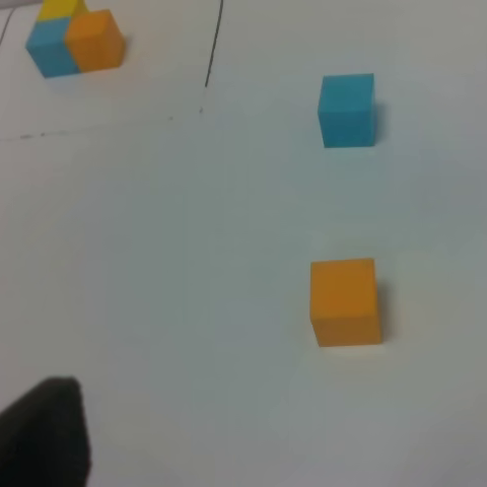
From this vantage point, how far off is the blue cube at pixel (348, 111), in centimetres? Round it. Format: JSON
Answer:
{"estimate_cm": 46}
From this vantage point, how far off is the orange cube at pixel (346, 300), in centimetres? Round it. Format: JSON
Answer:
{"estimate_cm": 36}
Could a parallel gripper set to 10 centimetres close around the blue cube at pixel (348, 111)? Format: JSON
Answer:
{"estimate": true}
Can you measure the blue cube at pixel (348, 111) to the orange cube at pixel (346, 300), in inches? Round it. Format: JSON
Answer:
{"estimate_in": 6}
